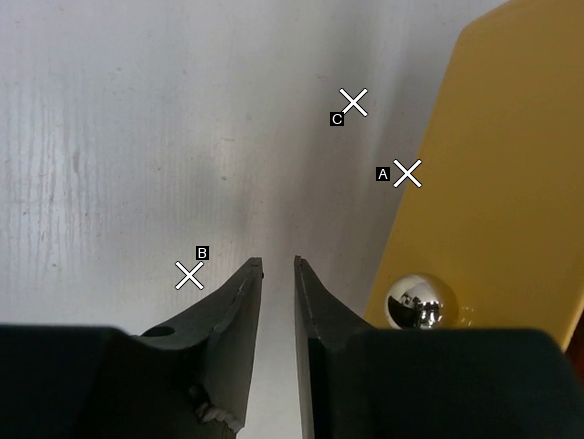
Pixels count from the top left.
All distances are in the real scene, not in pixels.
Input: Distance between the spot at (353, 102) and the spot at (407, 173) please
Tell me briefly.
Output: Best guess: 67 mm.
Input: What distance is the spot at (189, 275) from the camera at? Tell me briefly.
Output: 230 mm.
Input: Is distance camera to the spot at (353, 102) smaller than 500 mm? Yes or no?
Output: yes
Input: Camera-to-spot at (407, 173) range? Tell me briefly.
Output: Approximately 260 mm.
